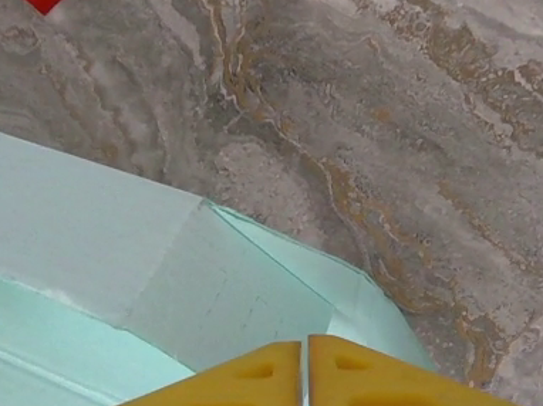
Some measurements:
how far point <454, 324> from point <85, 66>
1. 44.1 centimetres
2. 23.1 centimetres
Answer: 2
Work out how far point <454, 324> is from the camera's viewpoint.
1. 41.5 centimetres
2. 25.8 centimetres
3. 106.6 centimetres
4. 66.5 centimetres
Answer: 2
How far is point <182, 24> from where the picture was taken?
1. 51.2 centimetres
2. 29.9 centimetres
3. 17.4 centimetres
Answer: 2
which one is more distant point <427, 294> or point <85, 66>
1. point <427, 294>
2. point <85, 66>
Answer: 2
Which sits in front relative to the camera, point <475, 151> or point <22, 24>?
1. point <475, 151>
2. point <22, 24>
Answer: 1
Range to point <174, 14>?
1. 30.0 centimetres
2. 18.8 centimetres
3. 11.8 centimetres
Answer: 1
